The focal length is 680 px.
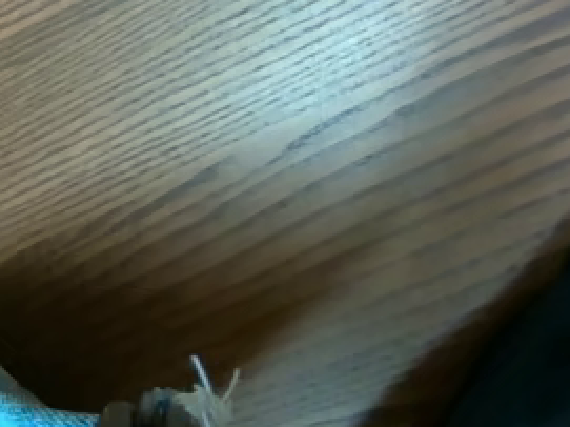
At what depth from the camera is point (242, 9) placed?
28.0 centimetres

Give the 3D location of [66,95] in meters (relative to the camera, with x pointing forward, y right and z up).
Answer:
(0.300, -0.100, 0.054)

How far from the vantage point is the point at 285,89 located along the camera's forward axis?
0.932 ft

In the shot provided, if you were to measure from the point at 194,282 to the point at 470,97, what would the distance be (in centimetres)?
13.6

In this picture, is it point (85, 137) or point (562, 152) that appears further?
point (85, 137)

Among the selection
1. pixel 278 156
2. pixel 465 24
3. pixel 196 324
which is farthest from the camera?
pixel 196 324

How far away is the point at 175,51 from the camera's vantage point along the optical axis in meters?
0.288

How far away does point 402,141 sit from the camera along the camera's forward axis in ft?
0.923

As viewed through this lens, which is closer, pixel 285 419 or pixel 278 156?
pixel 278 156

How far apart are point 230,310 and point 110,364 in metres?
0.068

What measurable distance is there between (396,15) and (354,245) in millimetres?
92

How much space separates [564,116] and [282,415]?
167mm

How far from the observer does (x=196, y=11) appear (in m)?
0.283

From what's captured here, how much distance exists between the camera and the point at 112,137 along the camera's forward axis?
0.300 meters

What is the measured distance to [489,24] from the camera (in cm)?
26.8

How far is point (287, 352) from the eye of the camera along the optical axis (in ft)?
1.007

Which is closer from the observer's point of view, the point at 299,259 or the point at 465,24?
the point at 465,24

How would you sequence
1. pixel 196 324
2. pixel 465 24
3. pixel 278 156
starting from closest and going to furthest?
pixel 465 24 → pixel 278 156 → pixel 196 324

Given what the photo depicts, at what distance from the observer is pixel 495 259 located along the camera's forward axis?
28.5 centimetres

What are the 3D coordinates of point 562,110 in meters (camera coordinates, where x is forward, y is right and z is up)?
(0.270, 0.098, 0.038)

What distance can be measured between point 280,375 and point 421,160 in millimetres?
111

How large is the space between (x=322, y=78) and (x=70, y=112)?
11.4cm

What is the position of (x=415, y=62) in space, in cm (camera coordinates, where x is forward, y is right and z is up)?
(27.5, 4.8, 5.8)
